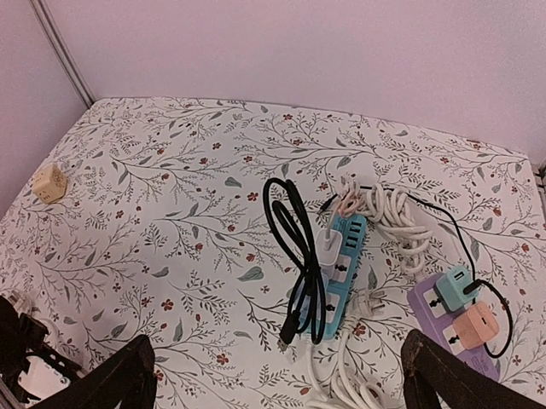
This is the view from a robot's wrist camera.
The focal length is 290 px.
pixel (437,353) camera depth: 71mm.
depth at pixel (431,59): 377mm.
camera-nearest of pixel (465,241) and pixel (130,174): Pixel (465,241).
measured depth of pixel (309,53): 453mm.
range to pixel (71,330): 336mm.
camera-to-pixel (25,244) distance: 443mm.
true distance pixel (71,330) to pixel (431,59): 699mm.
